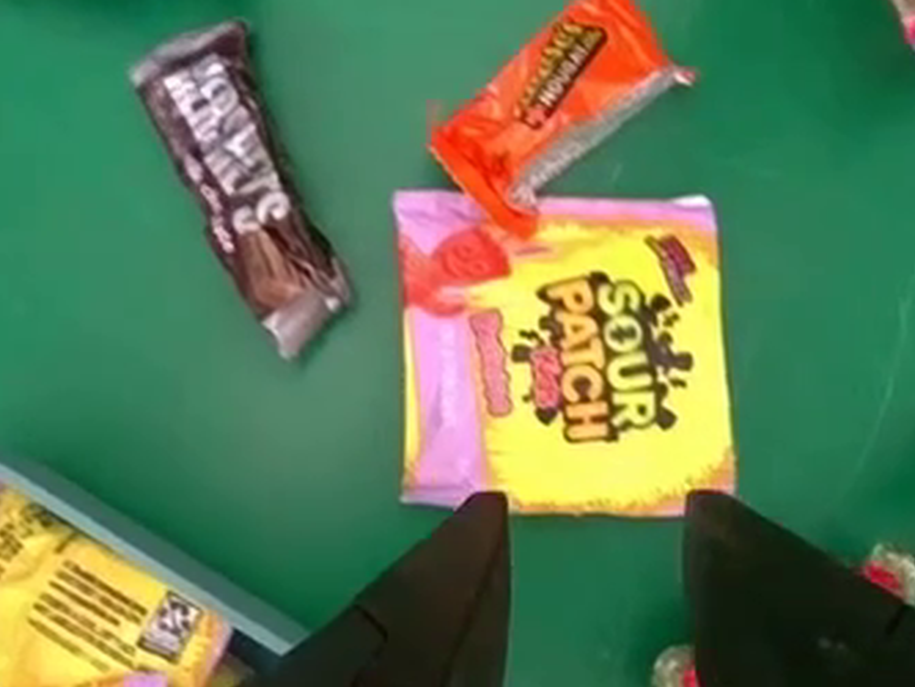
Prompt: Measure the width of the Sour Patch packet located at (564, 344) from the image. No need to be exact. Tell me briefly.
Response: Something like 7 cm.

